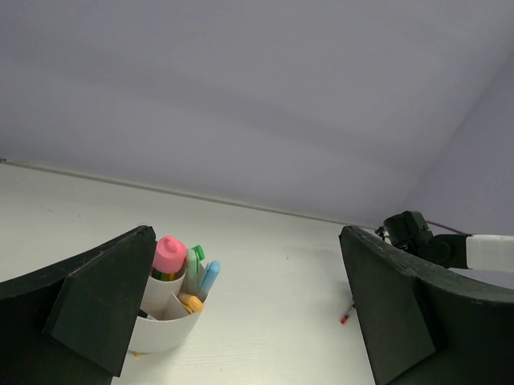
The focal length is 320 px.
### From the tips of the fingers, how far is it to the light-blue marker? Reply in plain English.
31 centimeters.

